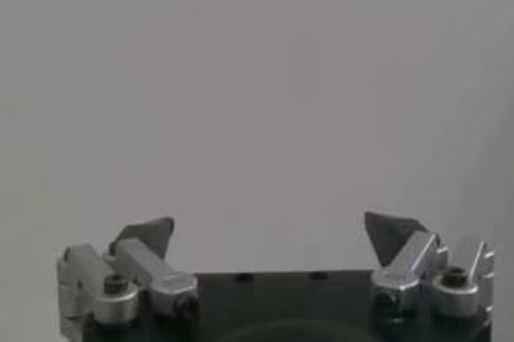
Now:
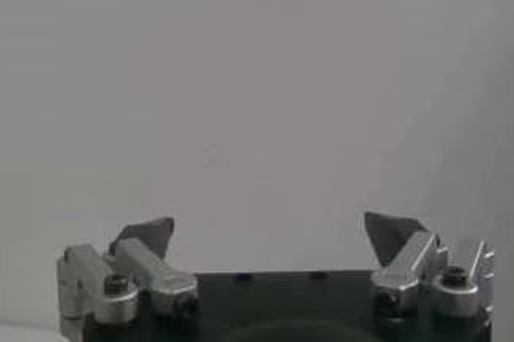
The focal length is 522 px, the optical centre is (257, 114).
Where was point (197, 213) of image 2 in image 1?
[221, 267]
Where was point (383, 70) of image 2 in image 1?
[397, 111]
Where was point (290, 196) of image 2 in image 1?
[313, 244]
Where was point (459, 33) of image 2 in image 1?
[470, 70]
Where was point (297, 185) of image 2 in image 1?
[319, 233]
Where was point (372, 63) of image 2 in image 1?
[386, 106]
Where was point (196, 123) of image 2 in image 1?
[214, 177]
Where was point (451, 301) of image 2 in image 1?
on the gripper
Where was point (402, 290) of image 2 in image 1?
on the gripper
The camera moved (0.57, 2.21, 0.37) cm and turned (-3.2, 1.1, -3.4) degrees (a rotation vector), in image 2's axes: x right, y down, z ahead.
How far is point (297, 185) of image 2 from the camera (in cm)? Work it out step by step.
Match in image 1: (319, 233)
Lens distortion: small
Without the rotation = (319, 233) rotated by (3.2, -1.1, 3.4) degrees = (302, 206)
Shift in y = 206 - 185 = 21 px
Pixels from centre = 206 - 114 = 92 px
Depth = (focal length * move down - pixels from centre * move ahead) / shift = (522 * 2.21 - 92 * 0.37) / 21 = (1153.62 - 34.04) / 21 = 1119.58 / 21 = 53.3 cm
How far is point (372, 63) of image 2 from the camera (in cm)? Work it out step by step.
Match in image 1: (386, 106)
Lens distortion: small
Without the rotation = (386, 106) rotated by (3.2, -1.1, 3.4) degrees = (377, 84)
Shift in y = 84 - 63 = 21 px
Pixels from centre = 84 - 114 = -30 px
Depth = (focal length * move down - pixels from centre * move ahead) / shift = (522 * 2.21 - (-30) * 0.37) / 21 = (1153.62 - (-11.1)) / 21 = 1164.72 / 21 = 55.5 cm
